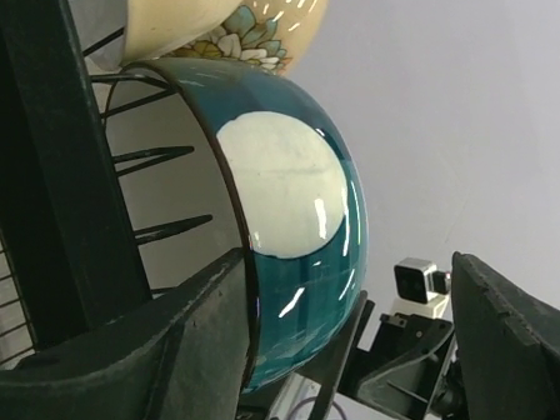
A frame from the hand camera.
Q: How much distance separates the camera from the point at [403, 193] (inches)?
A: Depth: 35.4 in.
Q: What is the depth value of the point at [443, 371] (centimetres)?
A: Somewhere near 50.4 cm.
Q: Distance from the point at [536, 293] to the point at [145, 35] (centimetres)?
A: Straight line: 87.5 cm.
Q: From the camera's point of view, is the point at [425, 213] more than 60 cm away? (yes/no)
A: Yes
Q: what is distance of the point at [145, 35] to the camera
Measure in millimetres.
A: It's about 165 mm away.
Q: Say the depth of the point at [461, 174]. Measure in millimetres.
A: 867 mm.
